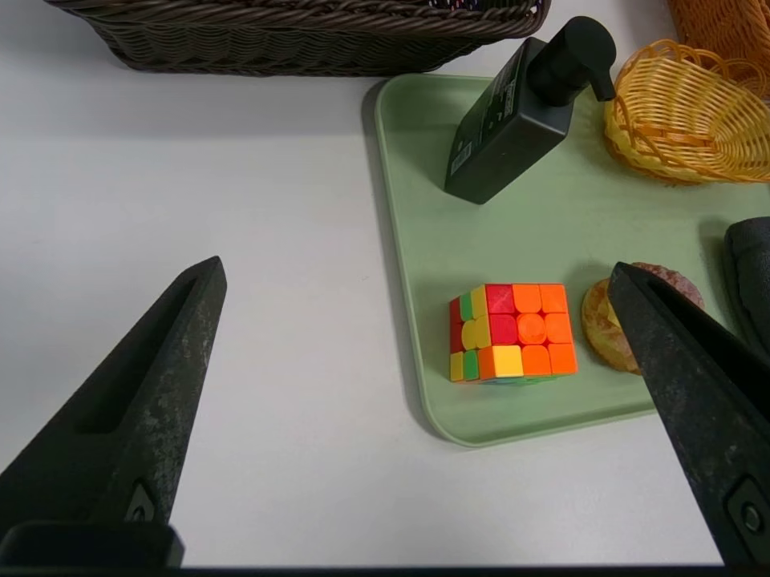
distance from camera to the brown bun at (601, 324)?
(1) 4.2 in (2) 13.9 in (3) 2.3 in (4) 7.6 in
2
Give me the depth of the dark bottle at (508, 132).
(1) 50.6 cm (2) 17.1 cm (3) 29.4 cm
3
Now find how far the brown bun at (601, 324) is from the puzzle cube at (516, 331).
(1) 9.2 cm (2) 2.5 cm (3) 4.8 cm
1
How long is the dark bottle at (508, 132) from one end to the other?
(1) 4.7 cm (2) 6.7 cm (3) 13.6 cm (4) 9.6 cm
3
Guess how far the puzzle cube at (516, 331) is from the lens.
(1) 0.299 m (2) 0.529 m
1
